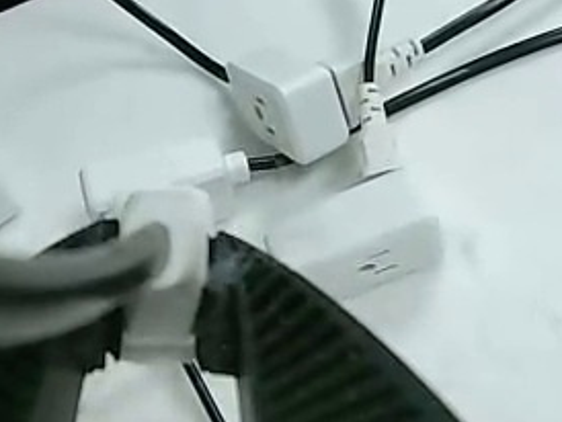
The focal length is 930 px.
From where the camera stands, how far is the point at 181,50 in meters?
0.37

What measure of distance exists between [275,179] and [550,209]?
0.293 feet

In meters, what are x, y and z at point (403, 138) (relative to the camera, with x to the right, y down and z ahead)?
(0.041, -0.025, 0.322)

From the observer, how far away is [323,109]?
29.6 cm

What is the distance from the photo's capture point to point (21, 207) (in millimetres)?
356

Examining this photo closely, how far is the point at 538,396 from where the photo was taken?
0.26 metres

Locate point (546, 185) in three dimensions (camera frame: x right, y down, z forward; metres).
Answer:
(0.080, -0.008, 0.297)

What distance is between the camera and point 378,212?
0.28 meters

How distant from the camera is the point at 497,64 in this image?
1.073 ft

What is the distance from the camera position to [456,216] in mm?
299

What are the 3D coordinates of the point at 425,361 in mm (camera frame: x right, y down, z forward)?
(40, 41, 273)

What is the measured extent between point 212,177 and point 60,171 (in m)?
0.08

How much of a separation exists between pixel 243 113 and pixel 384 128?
0.197 feet

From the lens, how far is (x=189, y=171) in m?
0.30

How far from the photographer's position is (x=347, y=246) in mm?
276

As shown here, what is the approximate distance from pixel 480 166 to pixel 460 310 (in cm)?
5.2
